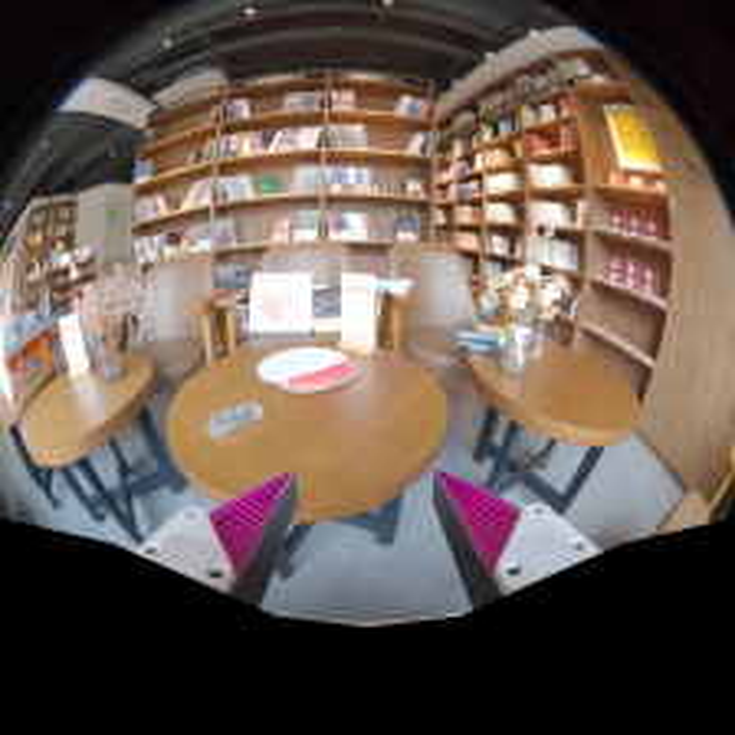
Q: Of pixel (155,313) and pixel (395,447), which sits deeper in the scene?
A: pixel (155,313)
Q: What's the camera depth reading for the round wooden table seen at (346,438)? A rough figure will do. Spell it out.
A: four hundred seventy-three millimetres
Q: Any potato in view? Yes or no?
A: no
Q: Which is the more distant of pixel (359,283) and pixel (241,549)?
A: pixel (359,283)
